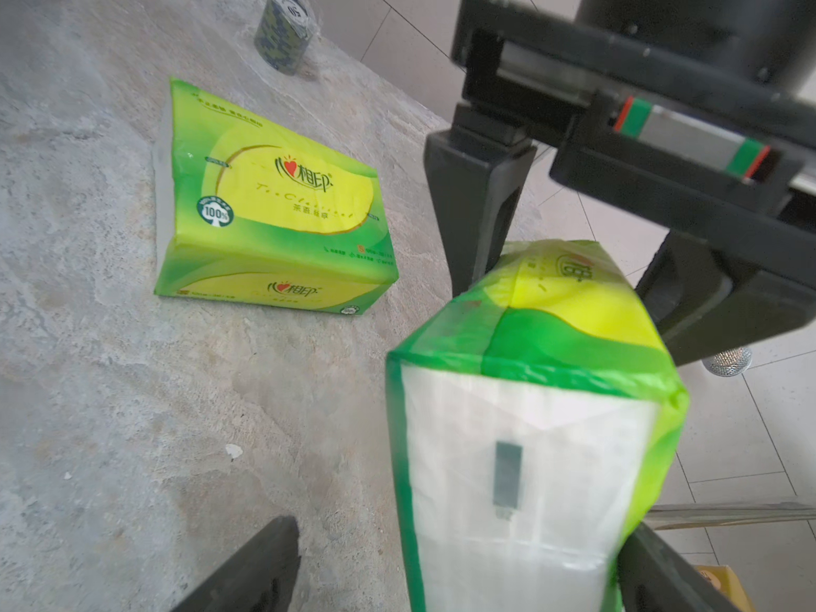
Question: Operator question: is the green box at (273, 232) on the right of the gripper? Yes or no?
Answer: no

Question: What distance along the pointing axis separates the jaws from the green box at (273, 232)? Use cm. Roughly is fine.
Answer: 14 cm

